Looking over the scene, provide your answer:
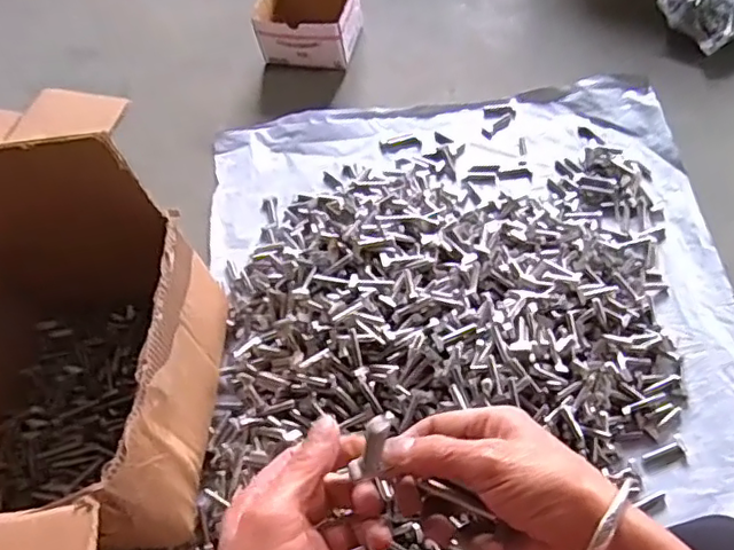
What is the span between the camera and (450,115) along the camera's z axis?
1.093m

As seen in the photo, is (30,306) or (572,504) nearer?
(572,504)

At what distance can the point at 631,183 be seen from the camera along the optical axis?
3.092 ft

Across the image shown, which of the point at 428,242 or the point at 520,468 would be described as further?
the point at 428,242

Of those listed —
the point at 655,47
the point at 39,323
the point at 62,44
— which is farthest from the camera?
the point at 62,44

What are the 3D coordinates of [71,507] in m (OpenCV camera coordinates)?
(-0.249, 0.204, 0.585)

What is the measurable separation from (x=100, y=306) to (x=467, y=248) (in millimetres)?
470

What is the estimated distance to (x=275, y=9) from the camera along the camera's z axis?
1204 millimetres

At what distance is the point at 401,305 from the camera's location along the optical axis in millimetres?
785

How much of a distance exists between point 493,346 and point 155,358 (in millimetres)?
352

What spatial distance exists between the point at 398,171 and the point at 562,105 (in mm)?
302

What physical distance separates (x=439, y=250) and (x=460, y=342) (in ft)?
0.524

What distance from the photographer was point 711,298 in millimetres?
812

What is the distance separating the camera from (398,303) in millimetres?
788

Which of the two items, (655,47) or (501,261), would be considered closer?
(501,261)

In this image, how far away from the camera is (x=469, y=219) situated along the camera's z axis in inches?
36.16

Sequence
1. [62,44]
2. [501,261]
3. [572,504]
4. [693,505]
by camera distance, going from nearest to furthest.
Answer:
1. [572,504]
2. [693,505]
3. [501,261]
4. [62,44]

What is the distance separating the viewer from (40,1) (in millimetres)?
1444

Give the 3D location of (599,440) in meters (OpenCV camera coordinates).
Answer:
(0.269, 0.191, 0.692)

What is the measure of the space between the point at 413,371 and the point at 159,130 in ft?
2.114

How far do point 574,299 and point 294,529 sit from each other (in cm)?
58.4

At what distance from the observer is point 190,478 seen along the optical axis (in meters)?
0.715

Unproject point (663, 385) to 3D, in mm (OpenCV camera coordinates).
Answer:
(365, 135, 731)
